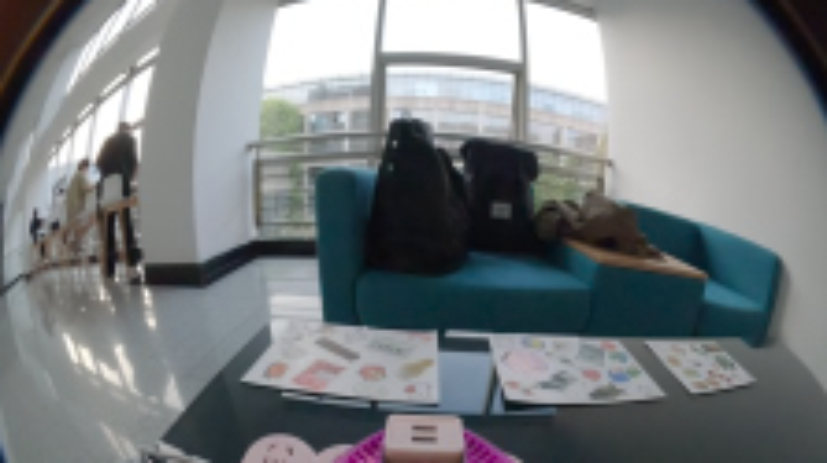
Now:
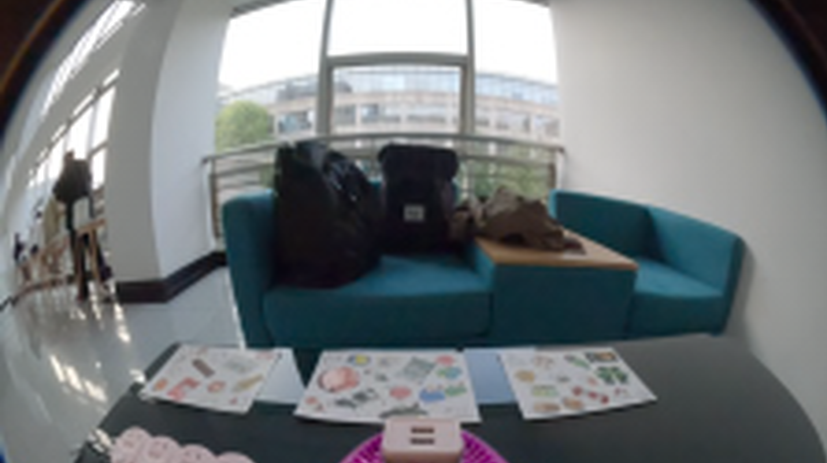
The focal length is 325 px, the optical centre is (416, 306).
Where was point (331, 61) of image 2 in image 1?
[385, 57]
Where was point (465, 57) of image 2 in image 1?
[519, 64]
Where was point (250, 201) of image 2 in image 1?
[353, 178]
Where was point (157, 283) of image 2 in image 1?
[194, 267]
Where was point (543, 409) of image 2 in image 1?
[697, 386]
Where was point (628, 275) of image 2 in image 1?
[699, 285]
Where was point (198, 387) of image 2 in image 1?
[342, 372]
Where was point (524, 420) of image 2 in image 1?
[690, 395]
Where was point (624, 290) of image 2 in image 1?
[695, 298]
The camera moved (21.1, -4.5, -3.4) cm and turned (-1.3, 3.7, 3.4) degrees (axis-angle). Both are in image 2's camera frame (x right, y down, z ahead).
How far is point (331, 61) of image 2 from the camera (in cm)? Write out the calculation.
In image 1: (385, 57)
Lens distortion: too large to triangulate
Estimated depth: about 226.4 cm
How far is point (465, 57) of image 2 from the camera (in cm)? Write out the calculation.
In image 1: (519, 64)
Lens distortion: too large to triangulate
Estimated depth: about 227.0 cm
